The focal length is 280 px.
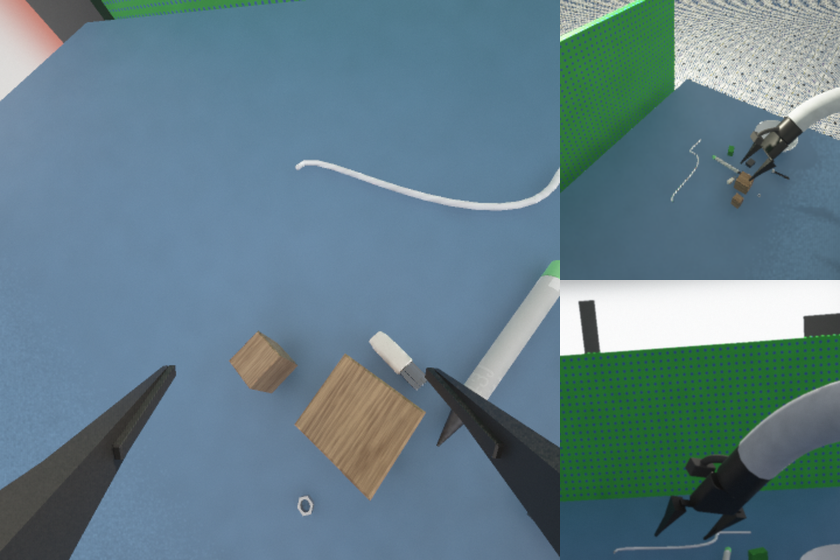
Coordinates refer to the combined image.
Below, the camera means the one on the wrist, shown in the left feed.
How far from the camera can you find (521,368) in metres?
0.175

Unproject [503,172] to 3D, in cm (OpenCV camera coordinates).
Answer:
(19.4, -9.4, 23.5)

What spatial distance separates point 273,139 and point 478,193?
0.247m

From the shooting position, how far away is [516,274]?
199 millimetres

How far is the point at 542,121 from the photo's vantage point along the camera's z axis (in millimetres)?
243

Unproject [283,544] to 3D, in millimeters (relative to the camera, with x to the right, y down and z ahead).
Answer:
(2, 172, 183)

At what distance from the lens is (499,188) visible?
231mm

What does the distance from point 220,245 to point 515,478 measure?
0.293 m

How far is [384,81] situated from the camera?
0.339 metres

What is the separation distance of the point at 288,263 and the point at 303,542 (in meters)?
0.207

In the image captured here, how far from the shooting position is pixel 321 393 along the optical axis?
16.5 cm

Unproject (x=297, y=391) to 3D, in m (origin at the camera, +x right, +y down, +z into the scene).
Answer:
(0.014, 0.088, 0.221)

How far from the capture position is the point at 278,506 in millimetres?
193

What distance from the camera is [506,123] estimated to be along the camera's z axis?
0.255 m

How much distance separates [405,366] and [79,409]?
1.027 ft

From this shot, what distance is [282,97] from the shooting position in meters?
0.402

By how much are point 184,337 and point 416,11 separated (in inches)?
20.43
